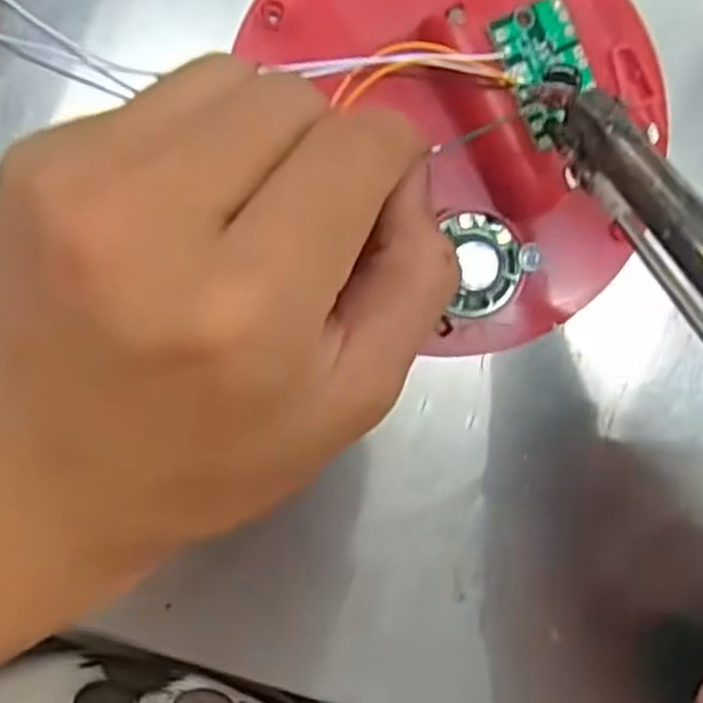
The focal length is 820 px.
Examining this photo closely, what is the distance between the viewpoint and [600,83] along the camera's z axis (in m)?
0.208

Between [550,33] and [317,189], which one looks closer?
[317,189]

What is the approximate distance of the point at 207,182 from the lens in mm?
154

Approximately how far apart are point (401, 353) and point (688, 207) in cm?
6.8

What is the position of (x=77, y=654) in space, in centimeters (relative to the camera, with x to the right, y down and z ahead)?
(-9.8, 10.8, 30.7)

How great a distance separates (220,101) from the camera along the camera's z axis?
0.544ft

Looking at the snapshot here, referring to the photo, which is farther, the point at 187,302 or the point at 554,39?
the point at 554,39

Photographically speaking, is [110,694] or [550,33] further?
[110,694]

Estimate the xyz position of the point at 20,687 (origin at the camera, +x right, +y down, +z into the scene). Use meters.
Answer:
(-0.115, 0.116, 0.299)

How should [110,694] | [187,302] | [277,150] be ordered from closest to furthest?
[187,302] < [277,150] < [110,694]

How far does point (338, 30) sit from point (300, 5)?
0.46 inches

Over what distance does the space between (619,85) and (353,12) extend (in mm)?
74

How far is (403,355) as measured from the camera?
186 millimetres

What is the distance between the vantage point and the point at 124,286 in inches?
5.64

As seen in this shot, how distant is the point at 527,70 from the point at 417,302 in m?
0.073

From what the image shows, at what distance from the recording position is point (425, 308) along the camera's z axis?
0.601 feet

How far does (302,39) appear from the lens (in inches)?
8.49

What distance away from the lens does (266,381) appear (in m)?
0.147

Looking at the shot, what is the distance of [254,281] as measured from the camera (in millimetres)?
140

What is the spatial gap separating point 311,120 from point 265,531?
45.3 centimetres

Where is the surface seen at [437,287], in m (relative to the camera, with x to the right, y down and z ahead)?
(0.020, -0.015, 0.182)

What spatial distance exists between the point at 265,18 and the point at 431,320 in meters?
0.095

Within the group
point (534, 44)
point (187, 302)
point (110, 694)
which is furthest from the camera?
point (110, 694)
